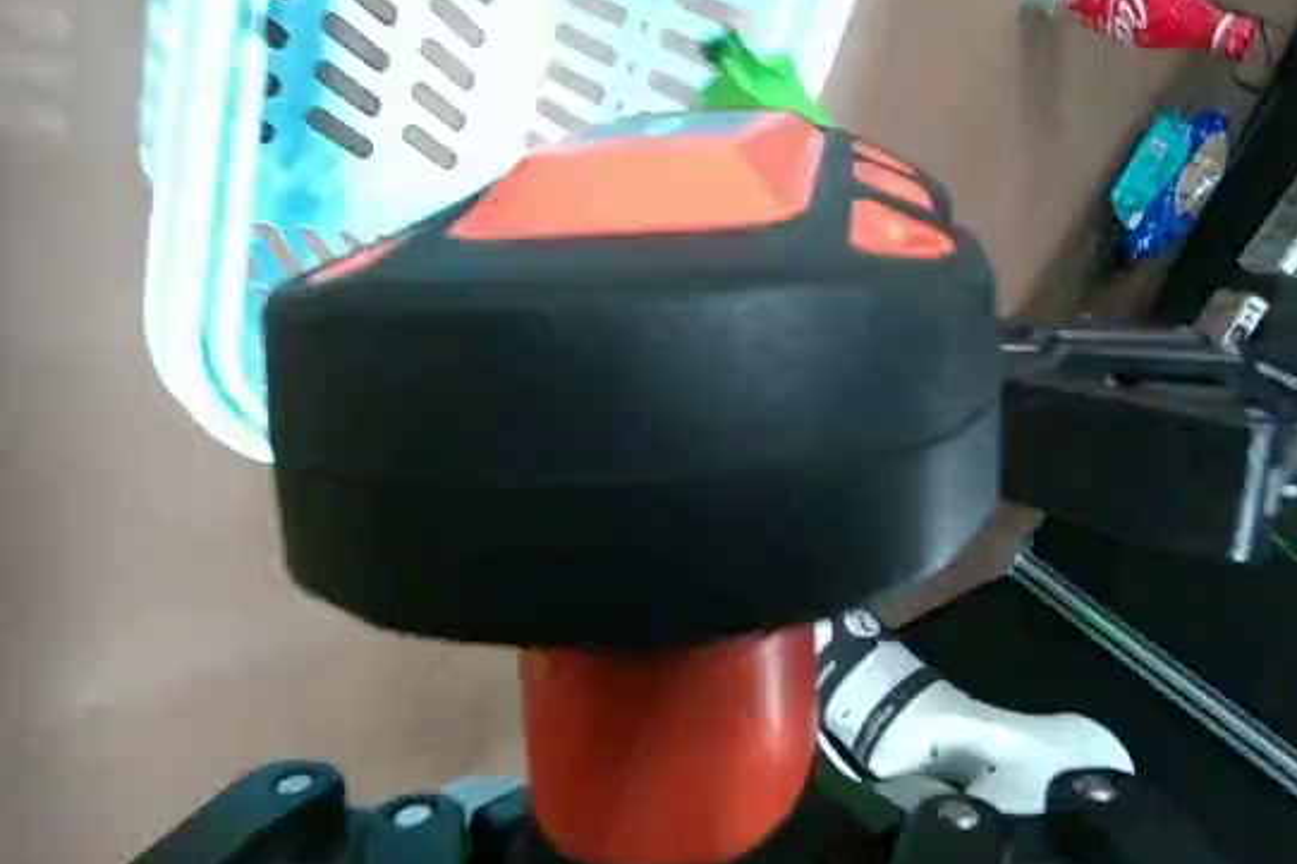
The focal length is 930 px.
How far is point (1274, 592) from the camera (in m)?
1.24
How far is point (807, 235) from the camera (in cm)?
7.9
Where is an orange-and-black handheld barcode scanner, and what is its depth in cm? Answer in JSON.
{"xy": [632, 412], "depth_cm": 6.8}
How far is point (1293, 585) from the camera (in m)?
1.22
